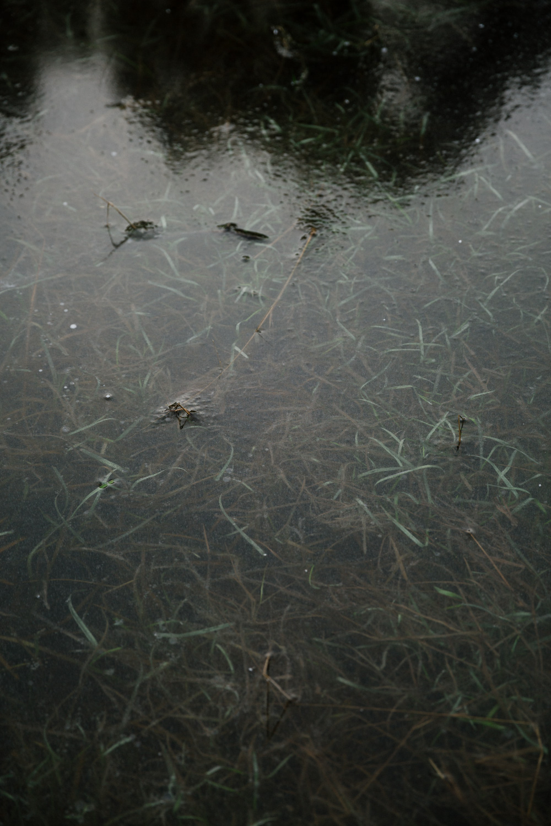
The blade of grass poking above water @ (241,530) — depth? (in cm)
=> 108 cm
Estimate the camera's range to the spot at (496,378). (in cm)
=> 120 cm
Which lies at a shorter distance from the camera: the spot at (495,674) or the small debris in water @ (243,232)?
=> The spot at (495,674)
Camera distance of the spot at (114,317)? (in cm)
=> 127 cm
